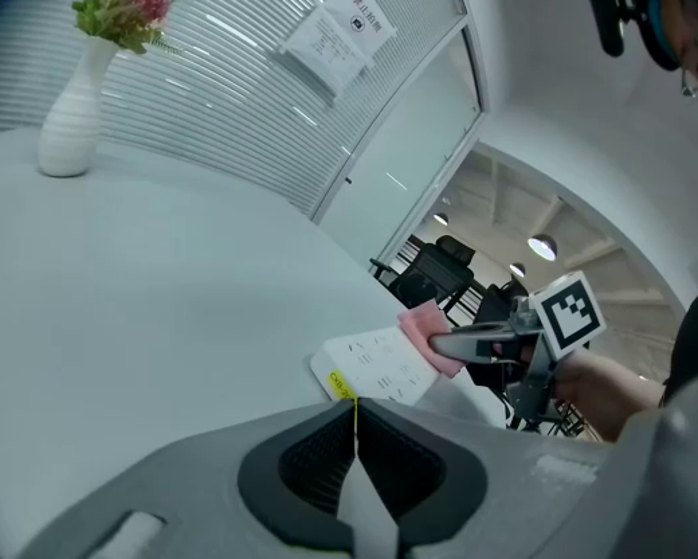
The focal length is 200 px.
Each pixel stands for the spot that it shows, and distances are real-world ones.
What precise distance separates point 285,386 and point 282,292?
128mm

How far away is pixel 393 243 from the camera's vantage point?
6.339ft

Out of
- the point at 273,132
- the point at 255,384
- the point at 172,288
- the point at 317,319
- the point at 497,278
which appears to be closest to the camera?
the point at 255,384

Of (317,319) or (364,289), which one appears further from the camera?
(364,289)

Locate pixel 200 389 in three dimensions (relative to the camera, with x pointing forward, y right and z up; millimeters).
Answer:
(98, -92, -64)

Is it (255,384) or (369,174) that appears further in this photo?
(369,174)

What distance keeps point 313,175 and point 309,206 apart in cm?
16.5

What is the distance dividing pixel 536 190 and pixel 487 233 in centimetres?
138.8

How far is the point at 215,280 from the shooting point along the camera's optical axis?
0.623 ft

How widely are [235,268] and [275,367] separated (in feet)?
0.460

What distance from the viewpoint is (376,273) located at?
171.5 centimetres

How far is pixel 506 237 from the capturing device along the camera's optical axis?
3.618m

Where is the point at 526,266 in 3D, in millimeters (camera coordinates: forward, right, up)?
(3443, 3766, 354)

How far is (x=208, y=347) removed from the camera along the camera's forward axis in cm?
12.5

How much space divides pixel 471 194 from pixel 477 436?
466.8 centimetres

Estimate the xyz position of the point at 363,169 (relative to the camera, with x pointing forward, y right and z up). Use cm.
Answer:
(136.1, 9.3, 78.1)

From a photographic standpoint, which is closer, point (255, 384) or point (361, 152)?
point (255, 384)

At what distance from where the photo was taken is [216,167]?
2.131ft

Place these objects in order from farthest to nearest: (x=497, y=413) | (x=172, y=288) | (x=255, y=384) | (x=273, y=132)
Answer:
(x=273, y=132) > (x=497, y=413) > (x=172, y=288) > (x=255, y=384)

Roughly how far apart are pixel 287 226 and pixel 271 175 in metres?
0.491

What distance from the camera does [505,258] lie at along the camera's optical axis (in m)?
3.679

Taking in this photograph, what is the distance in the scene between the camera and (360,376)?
0.145m

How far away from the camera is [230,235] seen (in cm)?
28.7
